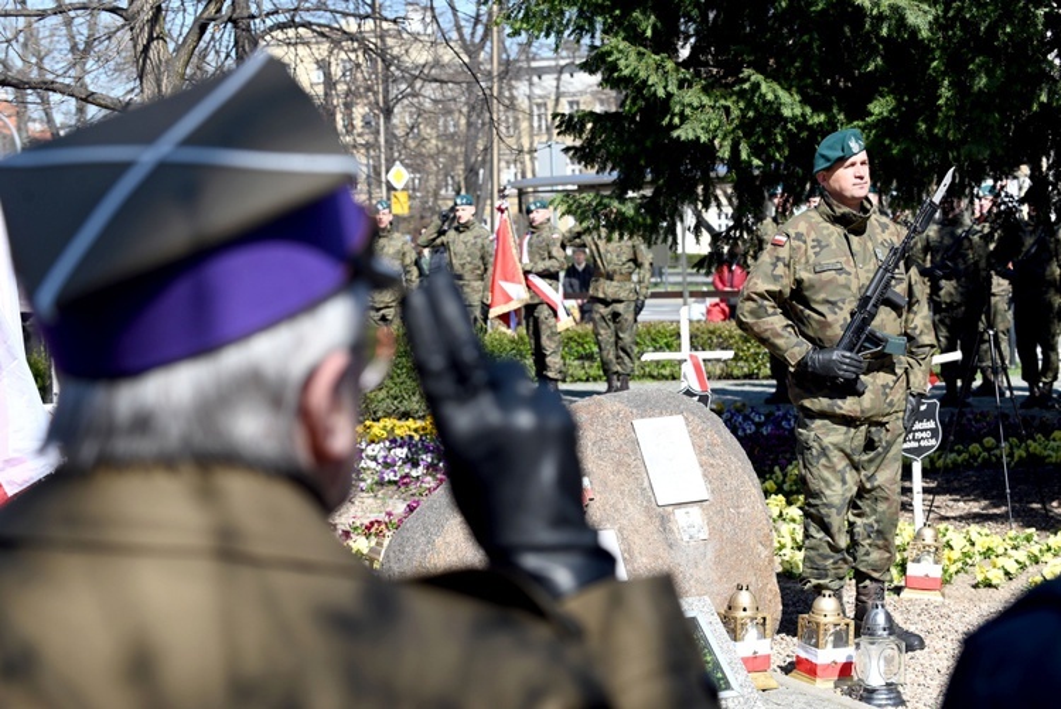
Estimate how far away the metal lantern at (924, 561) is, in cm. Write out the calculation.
Edges: (929, 526), (918, 597)
Physical span ≈ 37.8 cm
Apparent span = √((929 − 918)² + (597 − 526)²) = 72 px
Focal length ≈ 1470 px
Depth = focal length × physical span / apparent span = 1470 × 37.8 / 72 = 771.7 cm
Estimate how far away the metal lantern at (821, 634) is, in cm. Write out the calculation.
Edges: (832, 592), (818, 686)
Physical span ≈ 39.3 cm
Apparent span = √((832 − 818)² + (686 − 592)²) = 95 px
Depth = focal length × physical span / apparent span = 1470 × 39.3 / 95 = 608.1 cm
